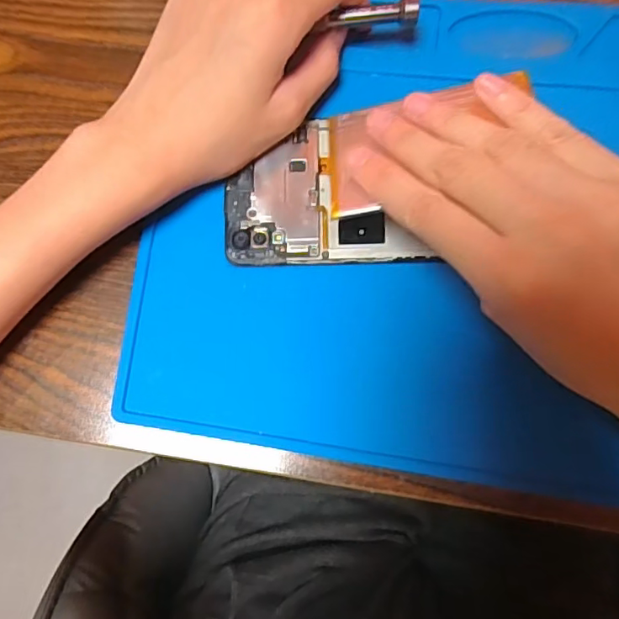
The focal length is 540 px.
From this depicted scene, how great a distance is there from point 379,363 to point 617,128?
15.4 centimetres

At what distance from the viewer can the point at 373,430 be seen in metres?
0.254

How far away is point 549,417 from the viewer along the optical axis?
250 millimetres

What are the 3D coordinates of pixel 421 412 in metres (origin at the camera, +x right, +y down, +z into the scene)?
(0.049, 0.049, 0.254)

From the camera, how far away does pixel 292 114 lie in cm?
25.2

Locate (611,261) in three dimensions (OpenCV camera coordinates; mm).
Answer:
(92, -13, 187)

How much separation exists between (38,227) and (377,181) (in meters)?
0.140

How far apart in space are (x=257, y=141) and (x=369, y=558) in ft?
1.163

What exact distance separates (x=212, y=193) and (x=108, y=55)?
9.8 cm

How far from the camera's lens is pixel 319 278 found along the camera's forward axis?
0.262 metres

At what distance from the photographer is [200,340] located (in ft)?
0.843

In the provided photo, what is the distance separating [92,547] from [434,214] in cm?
40.6

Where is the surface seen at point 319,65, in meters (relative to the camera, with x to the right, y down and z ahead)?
(0.001, -0.108, 0.258)

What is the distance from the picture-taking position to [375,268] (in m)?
0.261

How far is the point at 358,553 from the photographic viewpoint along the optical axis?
447mm

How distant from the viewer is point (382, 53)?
0.286 meters

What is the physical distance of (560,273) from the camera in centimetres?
18.5

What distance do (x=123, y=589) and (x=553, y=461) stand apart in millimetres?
369
